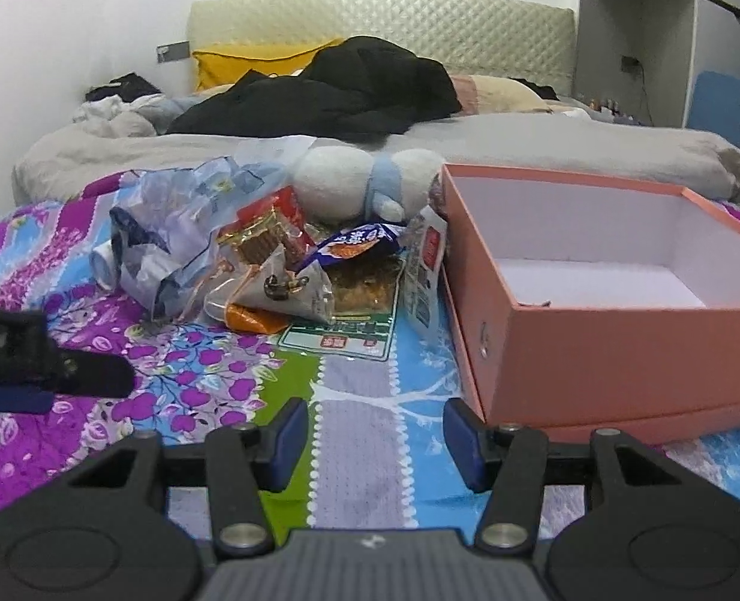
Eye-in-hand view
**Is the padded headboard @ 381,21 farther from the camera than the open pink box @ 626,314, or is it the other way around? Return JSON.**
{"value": "padded headboard"}

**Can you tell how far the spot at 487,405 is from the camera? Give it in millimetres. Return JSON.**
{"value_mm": 260}

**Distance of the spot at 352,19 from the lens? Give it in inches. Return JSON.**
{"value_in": 66.9}

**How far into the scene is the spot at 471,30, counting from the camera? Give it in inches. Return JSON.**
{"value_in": 68.0}

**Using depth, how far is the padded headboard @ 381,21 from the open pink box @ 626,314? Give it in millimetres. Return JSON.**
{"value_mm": 1957}

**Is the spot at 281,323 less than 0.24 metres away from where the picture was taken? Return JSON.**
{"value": false}

